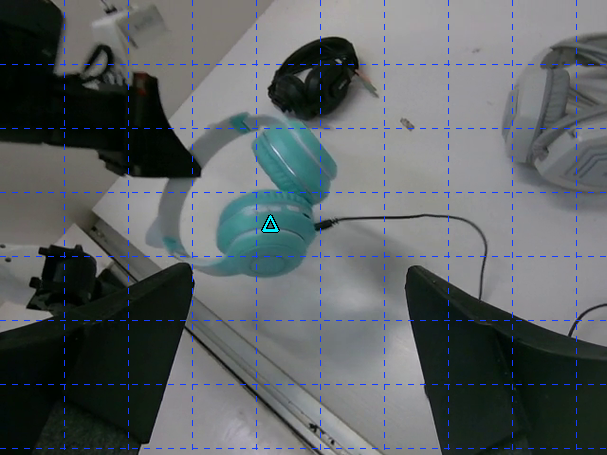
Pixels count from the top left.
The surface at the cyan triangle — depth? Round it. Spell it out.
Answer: thirty centimetres
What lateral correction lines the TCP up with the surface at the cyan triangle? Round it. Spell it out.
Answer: left: three centimetres
